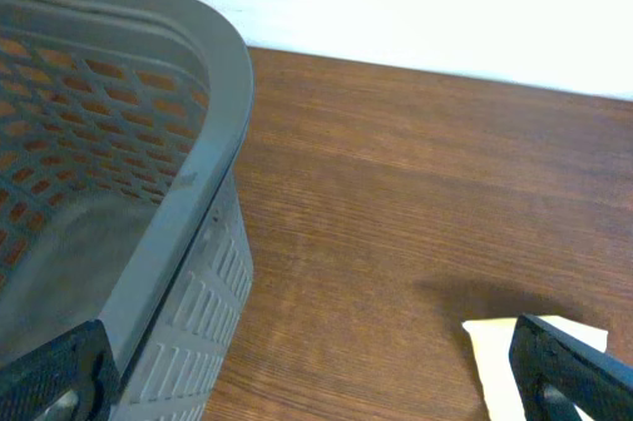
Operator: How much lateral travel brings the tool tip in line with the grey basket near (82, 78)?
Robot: 15.1 cm left
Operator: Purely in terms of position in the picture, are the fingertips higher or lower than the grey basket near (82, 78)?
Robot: lower
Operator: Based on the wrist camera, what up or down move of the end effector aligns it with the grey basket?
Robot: 2.5 cm up
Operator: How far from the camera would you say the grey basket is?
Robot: 26.5 cm
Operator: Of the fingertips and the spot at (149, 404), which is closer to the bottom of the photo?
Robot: the spot at (149, 404)
